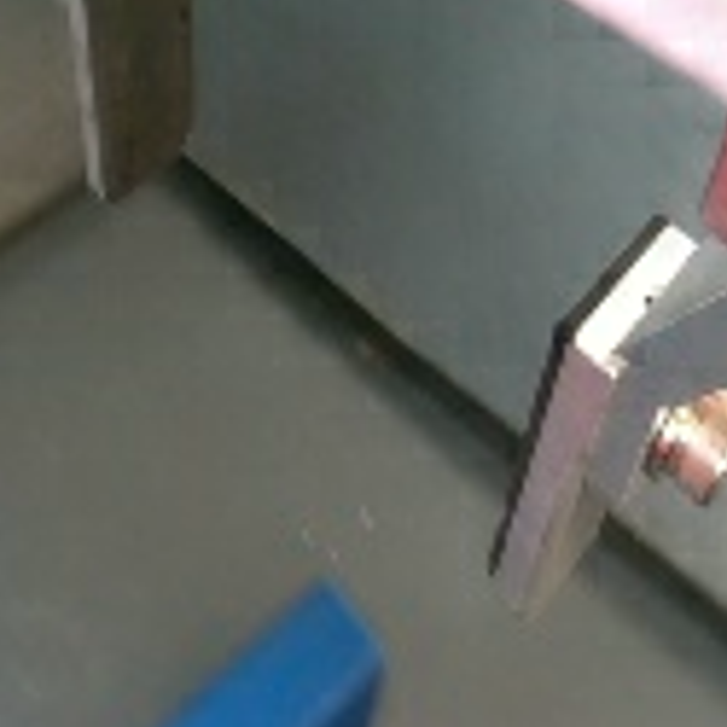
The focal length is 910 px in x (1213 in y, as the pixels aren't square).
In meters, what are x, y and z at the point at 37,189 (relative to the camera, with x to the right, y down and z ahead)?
(-0.105, -0.042, 0.289)

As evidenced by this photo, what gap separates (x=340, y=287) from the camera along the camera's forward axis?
289mm

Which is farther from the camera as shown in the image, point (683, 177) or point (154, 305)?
point (154, 305)

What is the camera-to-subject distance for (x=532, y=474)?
4.93 inches

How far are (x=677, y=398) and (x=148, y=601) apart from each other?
151 millimetres

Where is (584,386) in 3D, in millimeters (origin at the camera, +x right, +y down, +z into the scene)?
(26, 2, 114)

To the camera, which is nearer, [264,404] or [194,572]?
[194,572]

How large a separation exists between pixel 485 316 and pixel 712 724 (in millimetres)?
101

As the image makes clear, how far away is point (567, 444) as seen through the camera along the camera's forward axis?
0.12 m

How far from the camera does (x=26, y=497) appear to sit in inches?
9.27

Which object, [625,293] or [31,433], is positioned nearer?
[625,293]

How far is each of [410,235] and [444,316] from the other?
0.02 meters

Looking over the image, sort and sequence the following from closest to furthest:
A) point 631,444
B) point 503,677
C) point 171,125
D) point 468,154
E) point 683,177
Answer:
1. point 631,444
2. point 171,125
3. point 503,677
4. point 683,177
5. point 468,154

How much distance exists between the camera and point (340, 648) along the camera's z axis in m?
0.19

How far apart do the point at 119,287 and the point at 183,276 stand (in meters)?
0.02

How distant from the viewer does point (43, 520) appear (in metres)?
0.23

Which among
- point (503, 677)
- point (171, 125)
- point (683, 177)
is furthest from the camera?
point (683, 177)

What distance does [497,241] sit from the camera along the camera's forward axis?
0.895 ft

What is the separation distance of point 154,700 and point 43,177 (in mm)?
143

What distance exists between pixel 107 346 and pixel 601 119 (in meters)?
0.15

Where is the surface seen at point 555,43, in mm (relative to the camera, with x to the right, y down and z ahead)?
(53, -67, 275)

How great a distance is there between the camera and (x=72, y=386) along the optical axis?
26.0 cm

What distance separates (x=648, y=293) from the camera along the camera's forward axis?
0.12 meters
